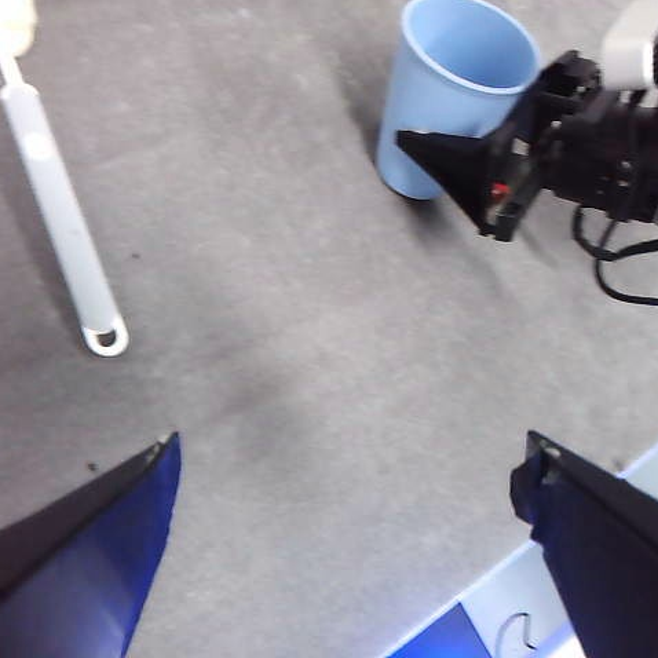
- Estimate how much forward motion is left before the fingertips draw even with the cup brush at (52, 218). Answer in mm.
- Still 220 mm.
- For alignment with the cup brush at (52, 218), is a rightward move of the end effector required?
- No.
